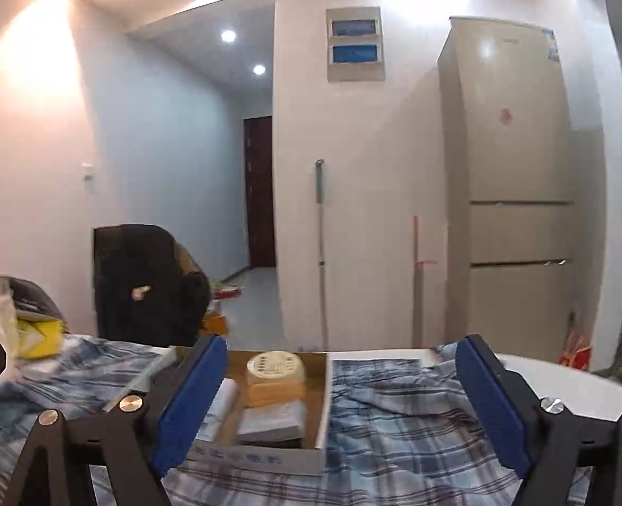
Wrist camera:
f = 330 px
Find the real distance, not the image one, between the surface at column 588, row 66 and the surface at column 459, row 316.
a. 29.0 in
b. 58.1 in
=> b.
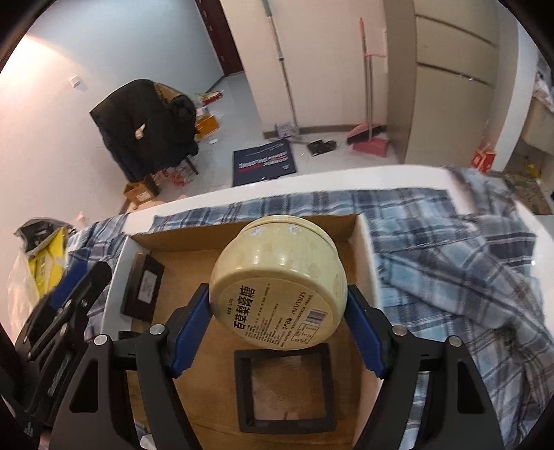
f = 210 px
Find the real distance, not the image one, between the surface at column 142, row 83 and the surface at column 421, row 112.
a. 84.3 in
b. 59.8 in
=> b.
